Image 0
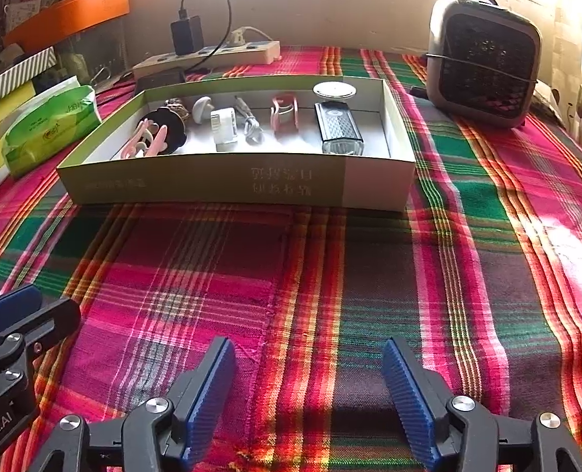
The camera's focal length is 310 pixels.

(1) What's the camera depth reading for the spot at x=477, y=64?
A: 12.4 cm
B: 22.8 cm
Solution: B
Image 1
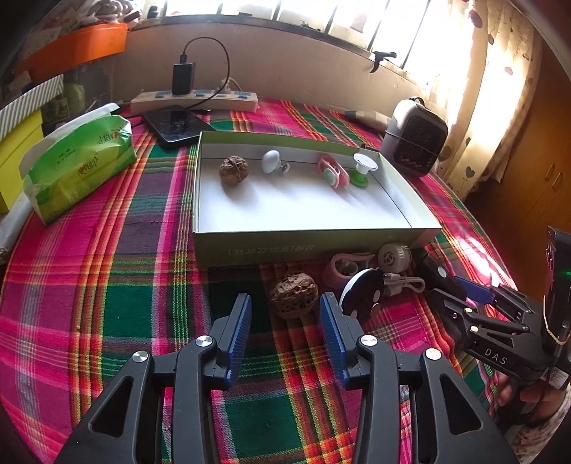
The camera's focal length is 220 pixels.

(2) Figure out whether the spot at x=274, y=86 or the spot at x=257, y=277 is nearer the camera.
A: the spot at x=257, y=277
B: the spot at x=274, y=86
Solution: A
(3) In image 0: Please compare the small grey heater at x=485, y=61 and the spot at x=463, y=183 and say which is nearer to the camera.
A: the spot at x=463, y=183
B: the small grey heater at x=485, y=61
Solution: A
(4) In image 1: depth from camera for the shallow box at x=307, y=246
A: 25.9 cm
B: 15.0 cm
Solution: B
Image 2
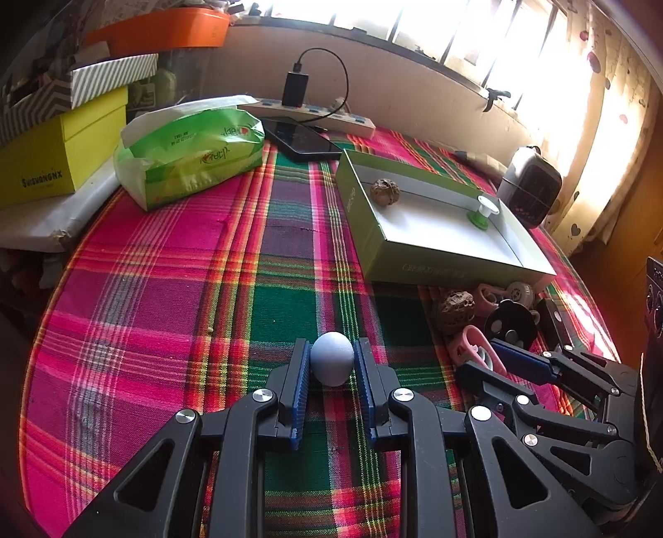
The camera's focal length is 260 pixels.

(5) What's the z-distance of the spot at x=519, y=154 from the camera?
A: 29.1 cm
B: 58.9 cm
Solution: A
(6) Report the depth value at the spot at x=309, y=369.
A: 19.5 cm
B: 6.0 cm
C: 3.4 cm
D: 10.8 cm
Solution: D
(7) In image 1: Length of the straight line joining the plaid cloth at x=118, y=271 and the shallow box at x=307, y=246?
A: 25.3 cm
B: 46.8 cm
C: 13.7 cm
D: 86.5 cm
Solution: C
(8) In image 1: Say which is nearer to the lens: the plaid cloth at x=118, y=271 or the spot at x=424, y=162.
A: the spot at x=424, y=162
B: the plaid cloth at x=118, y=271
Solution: B
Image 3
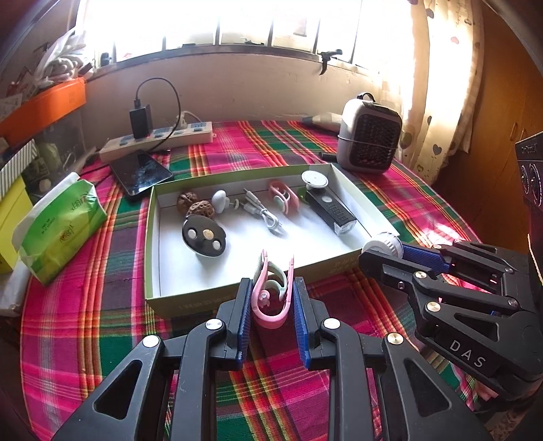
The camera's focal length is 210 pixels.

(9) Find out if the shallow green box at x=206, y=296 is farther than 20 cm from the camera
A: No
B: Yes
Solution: A
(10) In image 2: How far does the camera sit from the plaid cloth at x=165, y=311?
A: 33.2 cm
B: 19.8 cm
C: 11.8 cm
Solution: C
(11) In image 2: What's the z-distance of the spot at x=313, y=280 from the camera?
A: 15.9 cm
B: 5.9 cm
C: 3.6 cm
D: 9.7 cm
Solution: A
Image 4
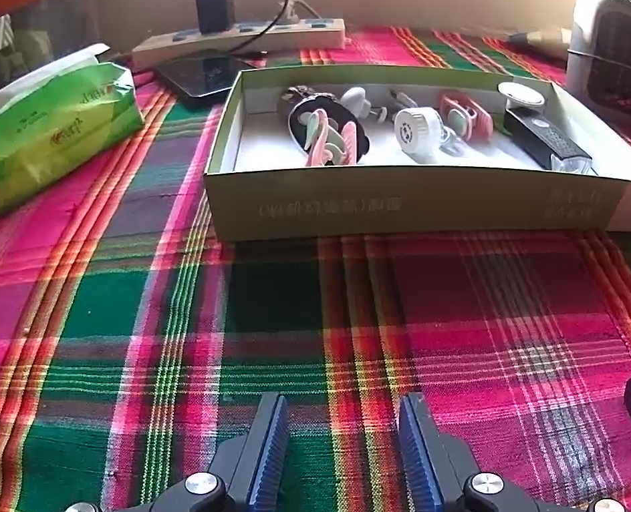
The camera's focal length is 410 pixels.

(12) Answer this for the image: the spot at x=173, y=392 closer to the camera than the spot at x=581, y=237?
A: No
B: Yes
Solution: B
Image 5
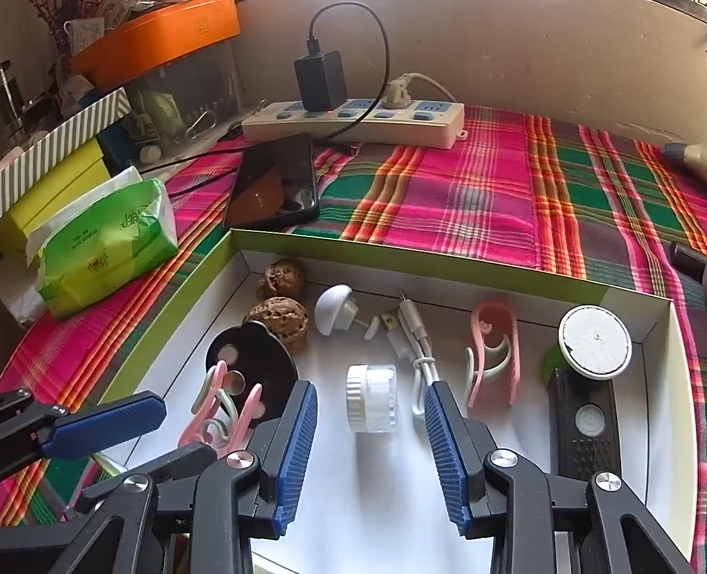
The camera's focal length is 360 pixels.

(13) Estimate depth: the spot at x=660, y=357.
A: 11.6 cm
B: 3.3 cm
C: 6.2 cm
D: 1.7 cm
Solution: A
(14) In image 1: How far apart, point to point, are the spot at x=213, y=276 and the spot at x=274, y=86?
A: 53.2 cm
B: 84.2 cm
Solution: A
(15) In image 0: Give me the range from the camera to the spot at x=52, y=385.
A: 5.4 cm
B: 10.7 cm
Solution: B
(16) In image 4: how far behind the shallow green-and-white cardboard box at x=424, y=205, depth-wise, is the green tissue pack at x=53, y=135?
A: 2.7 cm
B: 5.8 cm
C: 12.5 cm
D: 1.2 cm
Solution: B
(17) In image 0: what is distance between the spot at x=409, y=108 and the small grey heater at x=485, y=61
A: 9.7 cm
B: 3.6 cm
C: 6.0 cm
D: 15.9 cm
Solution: A
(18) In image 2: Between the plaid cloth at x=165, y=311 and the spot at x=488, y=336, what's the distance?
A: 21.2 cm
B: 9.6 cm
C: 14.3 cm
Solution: A
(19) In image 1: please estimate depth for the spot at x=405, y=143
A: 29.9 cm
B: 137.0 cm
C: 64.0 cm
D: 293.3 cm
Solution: A
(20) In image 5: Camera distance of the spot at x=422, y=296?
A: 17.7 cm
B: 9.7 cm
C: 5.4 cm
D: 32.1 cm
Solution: A
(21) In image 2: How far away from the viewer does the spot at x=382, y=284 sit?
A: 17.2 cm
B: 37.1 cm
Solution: A
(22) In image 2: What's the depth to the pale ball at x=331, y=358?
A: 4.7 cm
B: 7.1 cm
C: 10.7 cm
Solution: C
